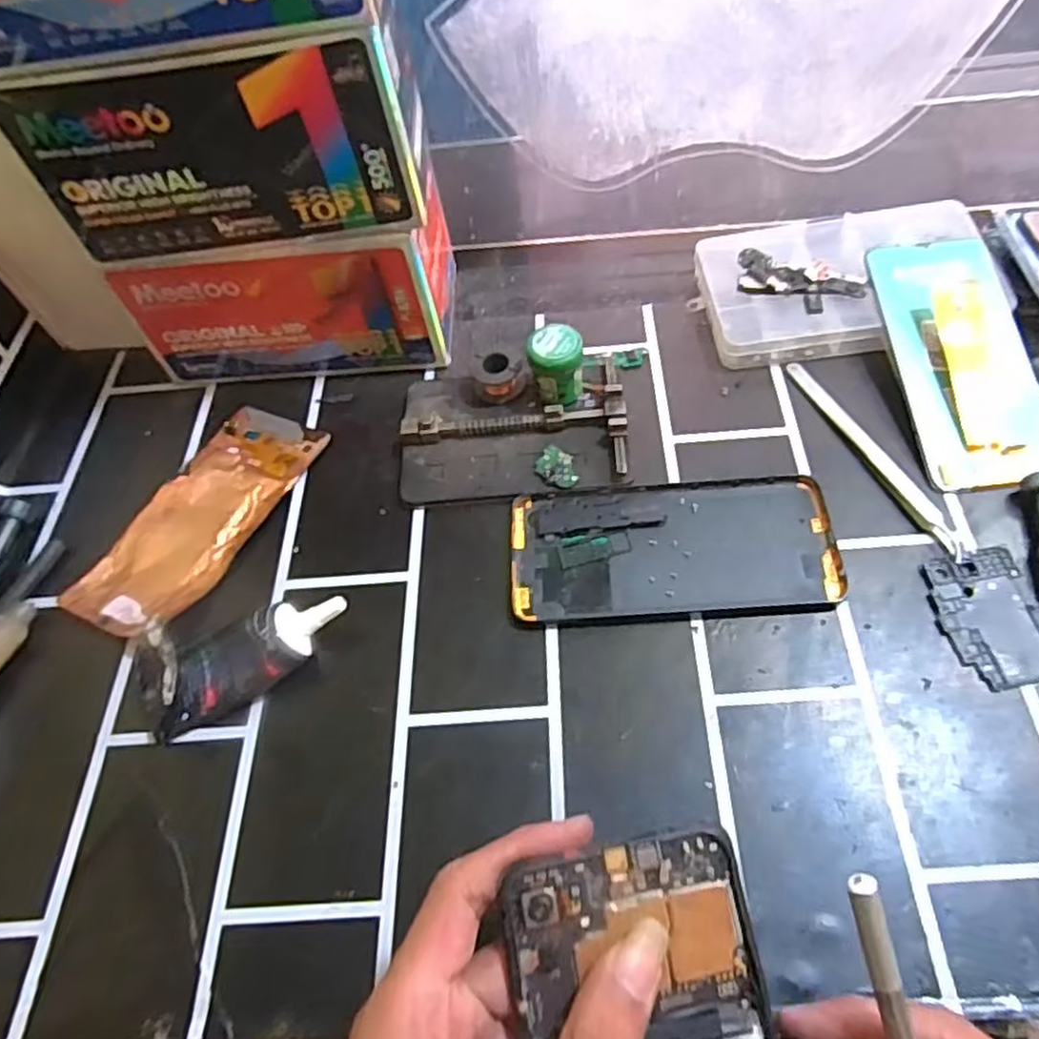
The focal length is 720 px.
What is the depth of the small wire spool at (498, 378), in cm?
42.0
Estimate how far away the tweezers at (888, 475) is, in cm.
38.6
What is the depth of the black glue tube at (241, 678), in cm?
34.3
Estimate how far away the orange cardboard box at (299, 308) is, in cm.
44.1
